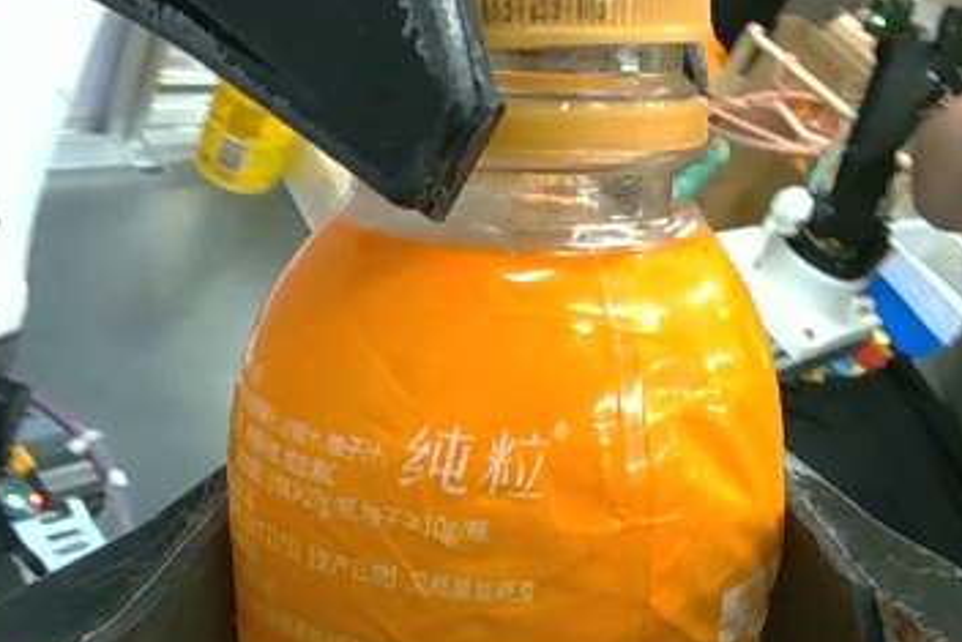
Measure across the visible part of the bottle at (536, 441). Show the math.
Actual size ~ 5.6 cm
Opposite edges: (230, 441), (780, 441)
Size in the image = 780 - 230 = 550 px
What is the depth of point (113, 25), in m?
0.772
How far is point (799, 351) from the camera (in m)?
0.972
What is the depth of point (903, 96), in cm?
91.6
